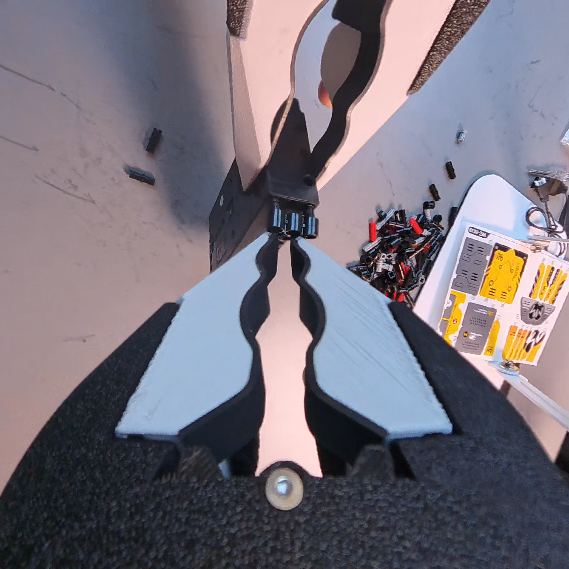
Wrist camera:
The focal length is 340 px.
What margin of depth does the spot at pixel (368, 169) have over the spot at pixel (42, 260) (cm)? -> Around 6.4 centimetres
the depth at the spot at pixel (173, 365) (cm)? -> Around 7.8 centimetres
Give the depth of the spot at pixel (394, 360) relative to the camera. Answer in cm. -> Around 7.8 centimetres
